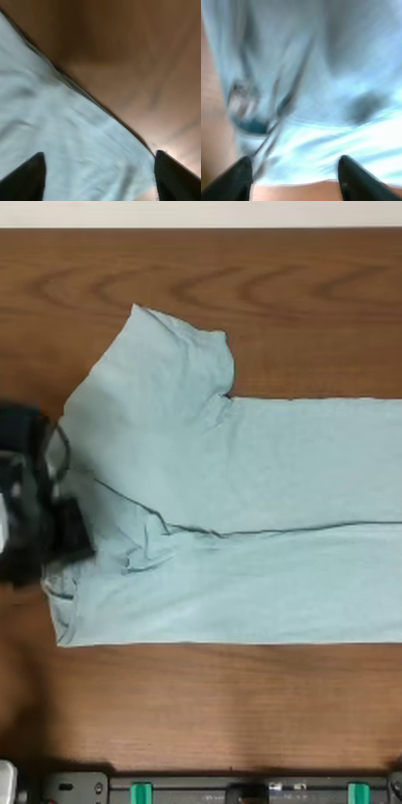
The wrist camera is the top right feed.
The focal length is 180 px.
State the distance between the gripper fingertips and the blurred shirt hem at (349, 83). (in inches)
3.7

